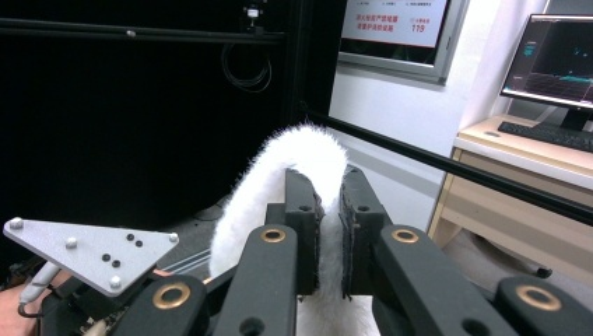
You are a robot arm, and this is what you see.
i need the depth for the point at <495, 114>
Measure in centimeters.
150 centimeters
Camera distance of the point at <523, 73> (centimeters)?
131 centimeters
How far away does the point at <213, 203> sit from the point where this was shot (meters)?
1.70 meters
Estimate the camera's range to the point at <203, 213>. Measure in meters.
1.86 meters
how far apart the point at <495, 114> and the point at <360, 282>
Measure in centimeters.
174 centimeters
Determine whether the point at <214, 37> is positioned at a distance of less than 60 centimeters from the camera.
No
